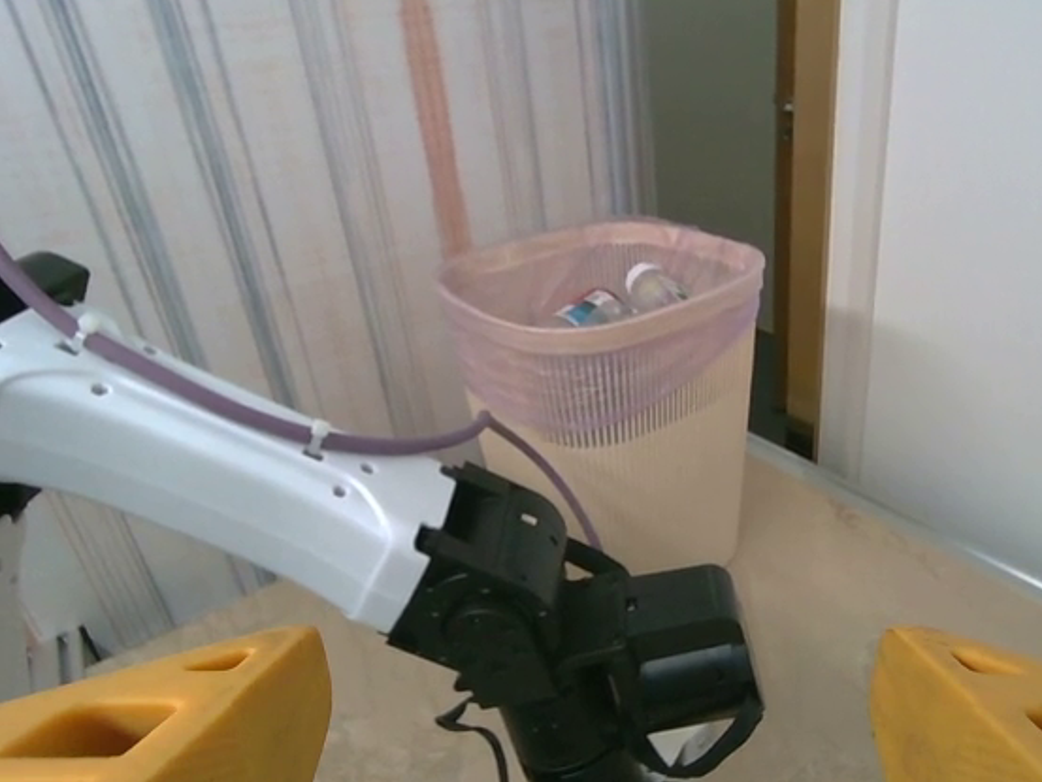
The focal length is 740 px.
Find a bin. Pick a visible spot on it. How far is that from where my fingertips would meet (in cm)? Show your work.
Where the fingertips would meet: at (600, 660), depth ≈ 9.4 cm
Bin: at (634, 406), depth ≈ 55.8 cm
Ahead = object depth − fingertip depth = 55.8 − 9.4 = 46.4 cm
Right of the fingertips ≈ 2.9 cm
Down from the fingertips ≈ -2.4 cm
Distance = √(ahead² + right² + down²) = √(46.4² + 2.9² + (-2.4)²) = 46.6 cm
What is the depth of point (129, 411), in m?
0.27
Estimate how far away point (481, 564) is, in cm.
29.5
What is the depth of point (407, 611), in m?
0.30
